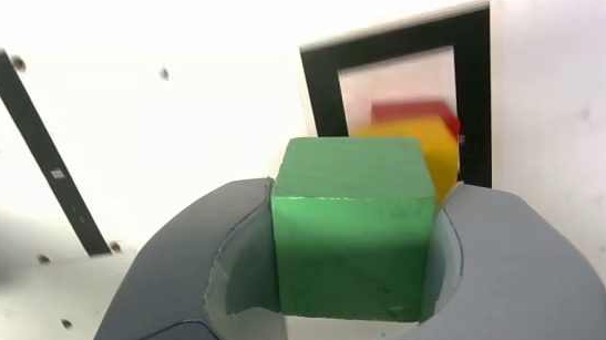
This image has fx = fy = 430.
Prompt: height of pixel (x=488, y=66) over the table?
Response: 0.0 centimetres.

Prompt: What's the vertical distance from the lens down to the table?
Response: 25.2 centimetres.

